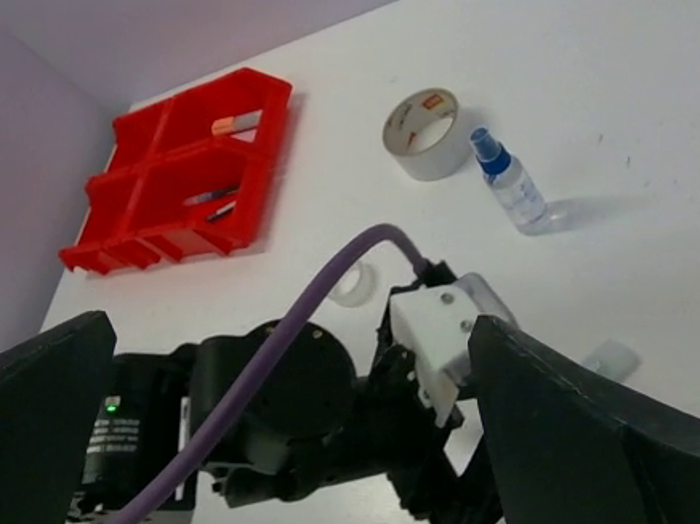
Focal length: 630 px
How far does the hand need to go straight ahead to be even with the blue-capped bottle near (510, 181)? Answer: About 27.6cm.
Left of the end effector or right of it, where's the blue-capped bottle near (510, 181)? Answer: Right.
